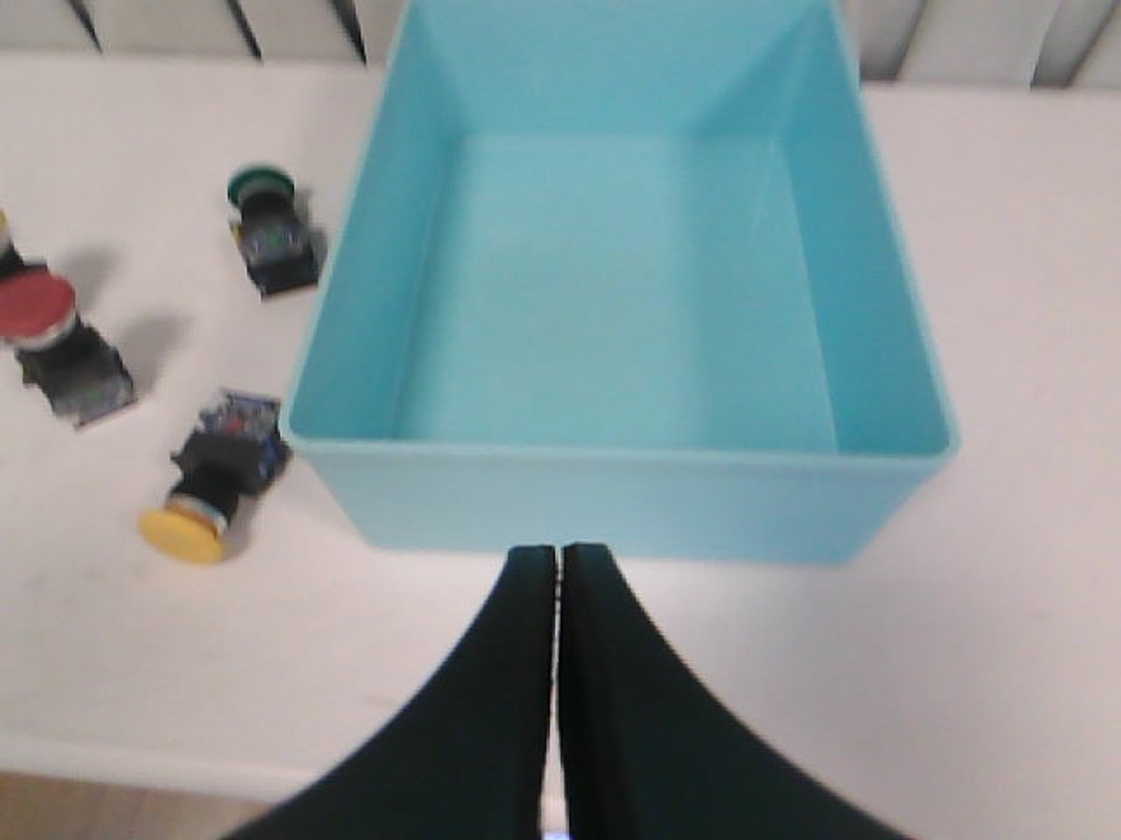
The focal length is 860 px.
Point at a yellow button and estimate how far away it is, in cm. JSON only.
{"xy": [181, 534], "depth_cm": 37.0}
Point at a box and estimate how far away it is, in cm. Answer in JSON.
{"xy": [620, 319], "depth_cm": 46.4}
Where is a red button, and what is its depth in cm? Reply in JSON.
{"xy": [37, 298], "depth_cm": 38.9}
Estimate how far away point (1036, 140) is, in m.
0.55
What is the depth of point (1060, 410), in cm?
43.0
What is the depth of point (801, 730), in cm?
34.2
